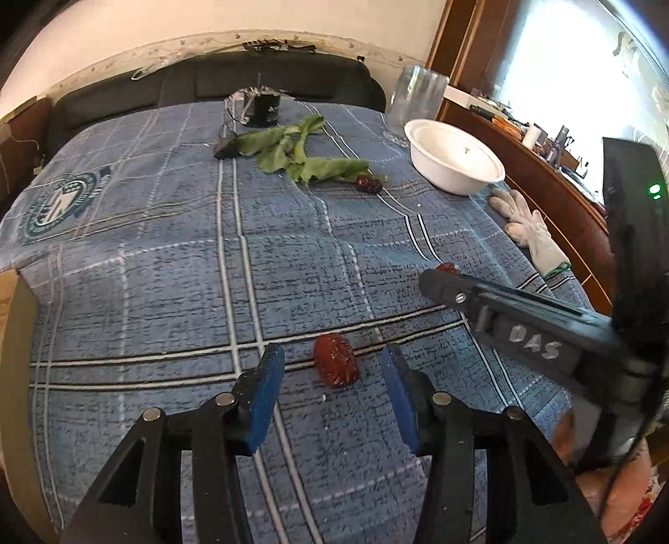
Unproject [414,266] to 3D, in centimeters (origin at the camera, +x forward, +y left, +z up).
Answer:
(18.9, -6.2, 1.1)

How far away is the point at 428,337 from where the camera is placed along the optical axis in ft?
0.51

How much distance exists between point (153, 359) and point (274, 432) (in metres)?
0.08

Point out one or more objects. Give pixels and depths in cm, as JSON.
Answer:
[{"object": "red jujube", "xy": [335, 365], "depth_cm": 12.2}, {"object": "blue plaid cloth", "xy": [167, 272], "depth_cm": 13.5}]

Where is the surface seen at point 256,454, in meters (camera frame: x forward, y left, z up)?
(0.097, 0.036, -0.081)

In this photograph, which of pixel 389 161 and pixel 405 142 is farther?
pixel 405 142

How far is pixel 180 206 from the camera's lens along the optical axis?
0.615ft

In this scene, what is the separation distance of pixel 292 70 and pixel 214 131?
36.14 inches

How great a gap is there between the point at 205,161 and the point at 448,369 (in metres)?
0.30

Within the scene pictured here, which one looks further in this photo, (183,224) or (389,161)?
(389,161)

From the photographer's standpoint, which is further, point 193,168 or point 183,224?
point 193,168

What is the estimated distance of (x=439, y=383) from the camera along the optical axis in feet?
0.45

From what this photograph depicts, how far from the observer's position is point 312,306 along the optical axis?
0.15 metres

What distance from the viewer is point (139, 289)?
0.13 meters

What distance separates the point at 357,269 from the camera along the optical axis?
0.573ft

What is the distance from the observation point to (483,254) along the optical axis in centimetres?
21.6

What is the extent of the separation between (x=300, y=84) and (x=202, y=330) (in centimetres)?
120.7

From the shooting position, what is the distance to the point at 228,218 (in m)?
0.18
